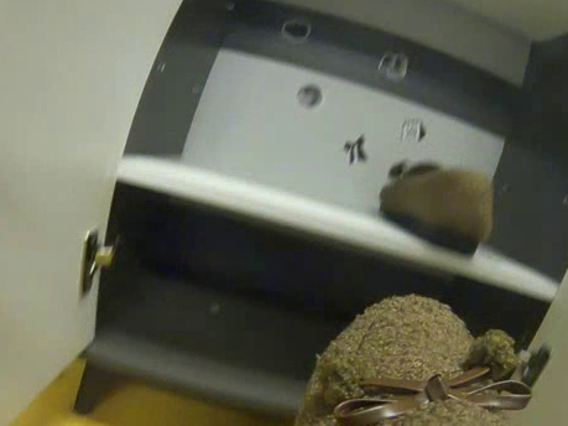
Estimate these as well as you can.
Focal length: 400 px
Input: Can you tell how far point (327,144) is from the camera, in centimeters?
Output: roughly 62.1 cm
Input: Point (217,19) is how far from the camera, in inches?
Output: roughly 19.2 in
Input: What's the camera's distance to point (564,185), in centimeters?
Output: roughly 39.8 cm
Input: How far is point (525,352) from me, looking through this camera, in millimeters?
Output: roughly 344 mm
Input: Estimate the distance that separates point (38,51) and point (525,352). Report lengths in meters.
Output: roughly 0.513 m
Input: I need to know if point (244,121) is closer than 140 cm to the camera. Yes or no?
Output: yes
